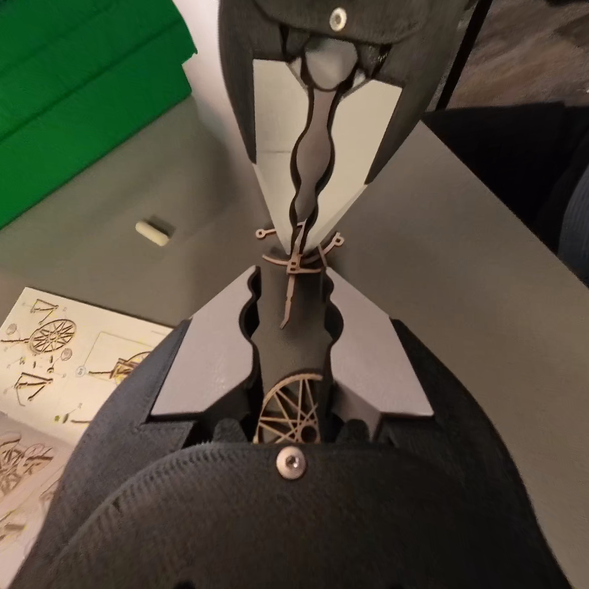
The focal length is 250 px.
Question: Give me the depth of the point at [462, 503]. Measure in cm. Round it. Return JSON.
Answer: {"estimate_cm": 4}

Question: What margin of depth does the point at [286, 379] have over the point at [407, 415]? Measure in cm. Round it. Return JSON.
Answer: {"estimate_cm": 9}

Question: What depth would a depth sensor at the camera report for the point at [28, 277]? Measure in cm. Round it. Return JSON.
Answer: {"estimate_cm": 21}

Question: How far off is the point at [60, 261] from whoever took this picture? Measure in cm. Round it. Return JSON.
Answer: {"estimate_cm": 21}

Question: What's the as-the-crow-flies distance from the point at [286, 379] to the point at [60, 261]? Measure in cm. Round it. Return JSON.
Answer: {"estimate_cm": 22}

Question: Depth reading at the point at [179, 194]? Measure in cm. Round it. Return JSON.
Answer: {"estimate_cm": 21}

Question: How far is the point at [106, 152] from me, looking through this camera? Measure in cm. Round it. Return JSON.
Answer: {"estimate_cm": 24}

